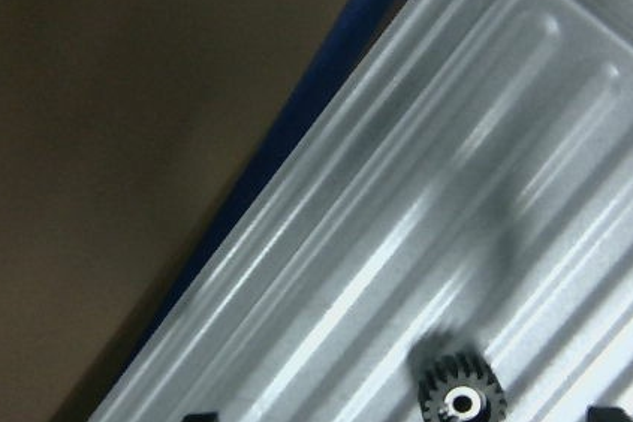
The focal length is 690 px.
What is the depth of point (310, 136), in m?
0.171
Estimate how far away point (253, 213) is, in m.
0.172
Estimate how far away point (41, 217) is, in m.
0.188
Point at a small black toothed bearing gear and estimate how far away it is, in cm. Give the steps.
Pixel: (460, 392)
Edges: (423, 419), (497, 382)
Apparent span = sqrt((497 - 423)^2 + (419 - 382)^2) = 83 px
Actual span: about 2.1 cm
Distance from the camera = focal length * actual span / apparent span = 690 * 2.1 / 83 = 17.5 cm
